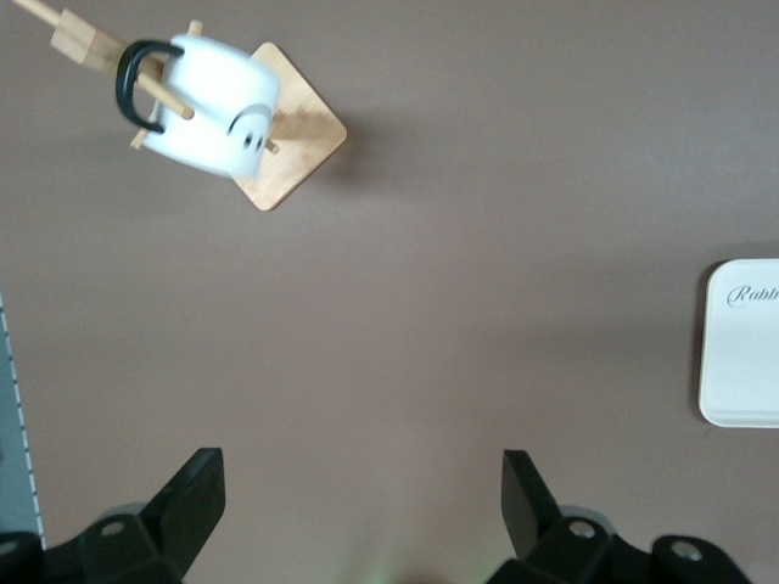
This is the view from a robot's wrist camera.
sideways alignment to the black handle near x=130, y=60 ... 6.6 in left
L/R of the mug near x=231, y=90 w.r.t. gripper ... left
approach-axis distance from the gripper tips to the mug near x=231, y=90 ... 7.9 in
the black handle near x=130, y=60 forward distance from tips along the approach axis ... 6.7 in
